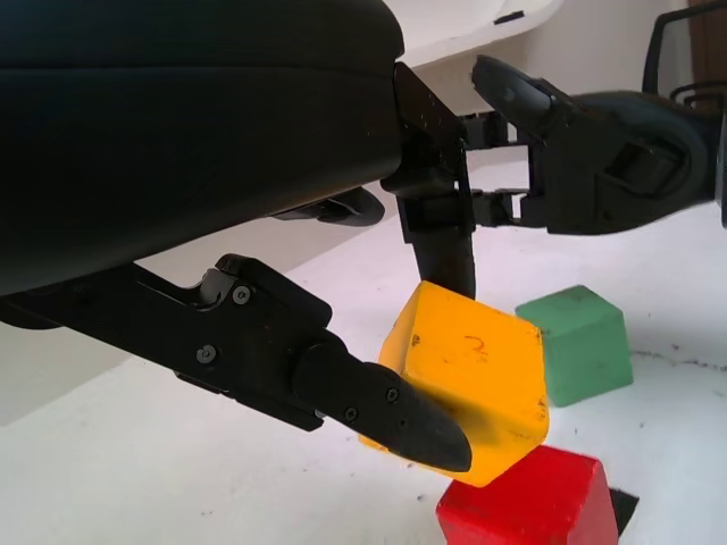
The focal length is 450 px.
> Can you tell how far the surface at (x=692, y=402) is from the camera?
0.224 m
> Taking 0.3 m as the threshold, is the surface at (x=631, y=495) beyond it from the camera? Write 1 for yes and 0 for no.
0
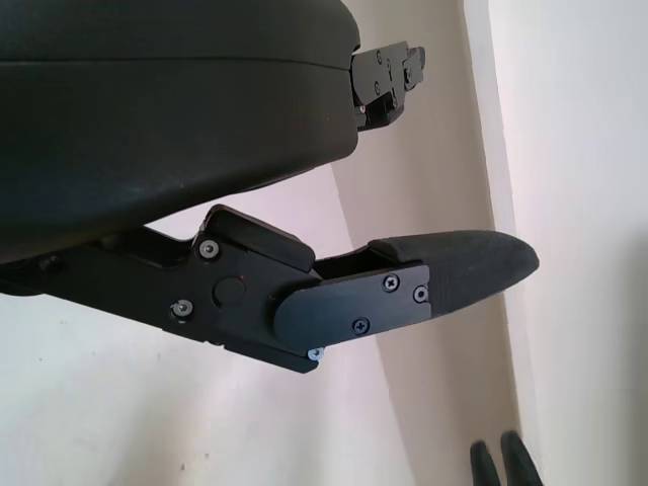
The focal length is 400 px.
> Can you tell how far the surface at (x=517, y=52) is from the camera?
0.411 m
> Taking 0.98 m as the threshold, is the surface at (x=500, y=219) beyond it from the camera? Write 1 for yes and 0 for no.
0
